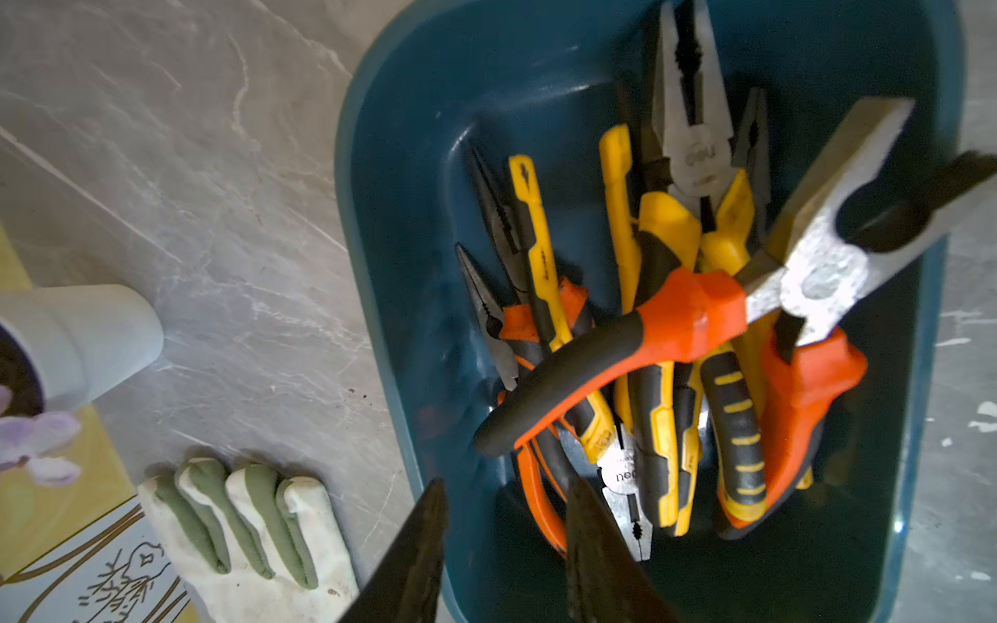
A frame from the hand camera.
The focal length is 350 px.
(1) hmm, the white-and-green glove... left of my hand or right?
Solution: Left
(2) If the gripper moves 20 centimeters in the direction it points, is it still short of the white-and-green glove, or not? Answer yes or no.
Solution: No
